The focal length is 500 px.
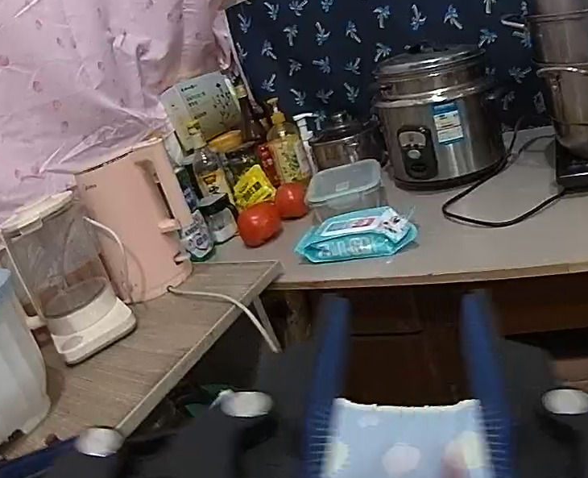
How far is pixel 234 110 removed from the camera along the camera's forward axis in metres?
1.35

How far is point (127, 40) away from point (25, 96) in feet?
1.14

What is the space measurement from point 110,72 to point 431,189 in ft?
2.43

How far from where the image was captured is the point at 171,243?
2.806 feet

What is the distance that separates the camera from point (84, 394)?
613 millimetres

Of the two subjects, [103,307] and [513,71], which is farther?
[513,71]

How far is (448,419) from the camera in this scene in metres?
0.46

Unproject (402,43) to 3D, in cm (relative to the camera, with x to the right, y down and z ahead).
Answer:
(25.4, -47.8, 113.5)

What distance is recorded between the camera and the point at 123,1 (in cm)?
104.8

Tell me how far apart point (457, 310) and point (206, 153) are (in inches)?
26.50

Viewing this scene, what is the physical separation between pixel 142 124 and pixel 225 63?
38.4 cm

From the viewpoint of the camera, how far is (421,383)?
0.95m

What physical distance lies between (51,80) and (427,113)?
2.419ft

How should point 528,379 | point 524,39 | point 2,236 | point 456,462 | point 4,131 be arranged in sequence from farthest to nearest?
point 524,39 → point 4,131 → point 2,236 → point 456,462 → point 528,379

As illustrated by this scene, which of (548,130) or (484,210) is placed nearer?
(484,210)

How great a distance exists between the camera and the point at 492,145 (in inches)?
36.52

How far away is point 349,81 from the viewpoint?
126.7 cm

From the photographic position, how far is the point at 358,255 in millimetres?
794

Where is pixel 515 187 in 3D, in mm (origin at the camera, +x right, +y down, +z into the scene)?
(403, -91, 849)

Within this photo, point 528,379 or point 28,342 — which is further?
point 28,342

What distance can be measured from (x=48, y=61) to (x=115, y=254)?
0.41m

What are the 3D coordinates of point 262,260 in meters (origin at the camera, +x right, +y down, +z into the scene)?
(-0.057, 0.040, 0.918)

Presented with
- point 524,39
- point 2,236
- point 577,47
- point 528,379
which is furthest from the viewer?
point 524,39
